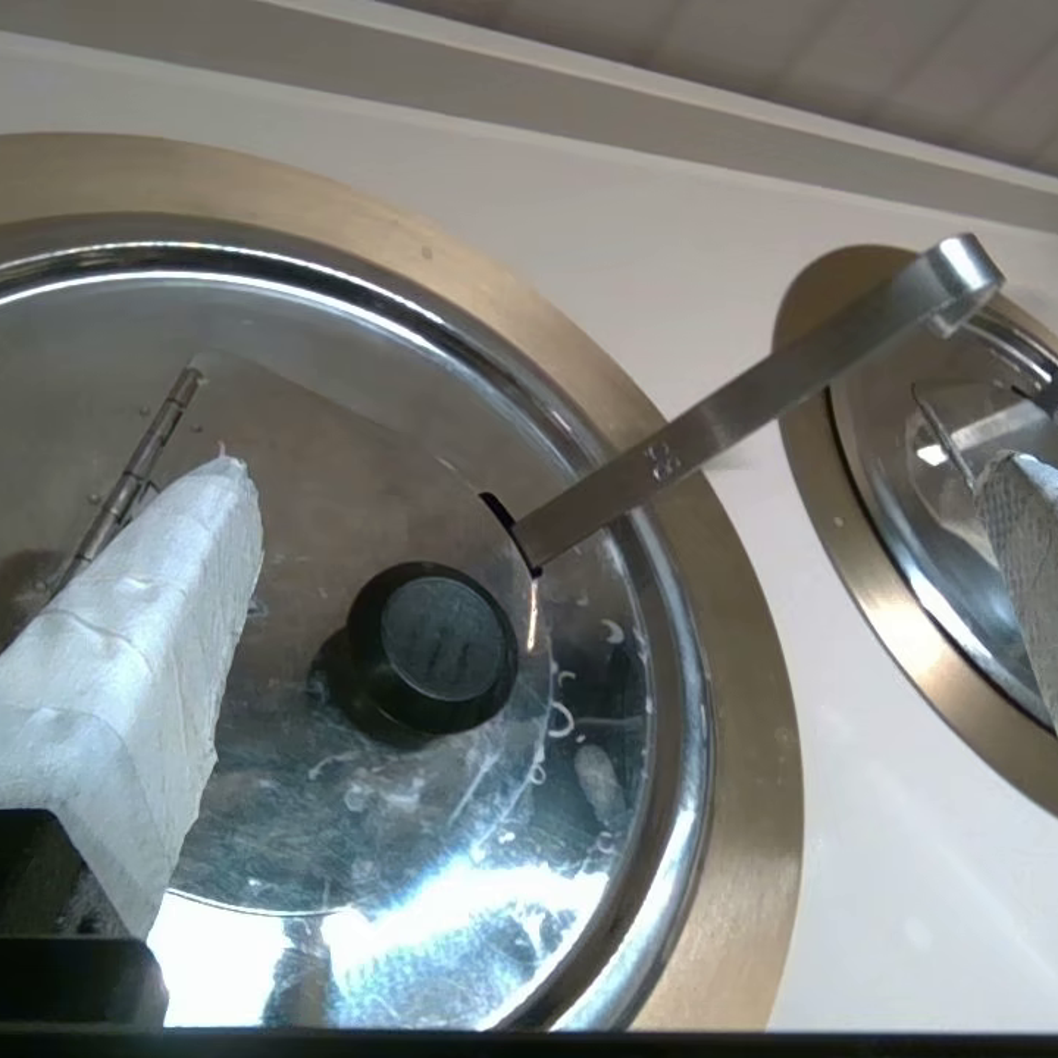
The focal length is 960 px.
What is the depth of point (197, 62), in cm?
30.1
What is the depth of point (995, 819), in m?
0.33
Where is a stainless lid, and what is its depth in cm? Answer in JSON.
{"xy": [463, 879], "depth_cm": 22.1}
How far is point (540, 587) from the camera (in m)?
0.27
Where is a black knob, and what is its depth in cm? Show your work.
Location: (418, 659)
Endpoints: (376, 737), (473, 580)
Size in the image = √((473 - 376)² + (737 - 580)²) = 185 px
Actual size ≈ 4.4 cm
Distance = focal length × actual size / size in the image = 960 × 4.4 / 185 = 22.8 cm
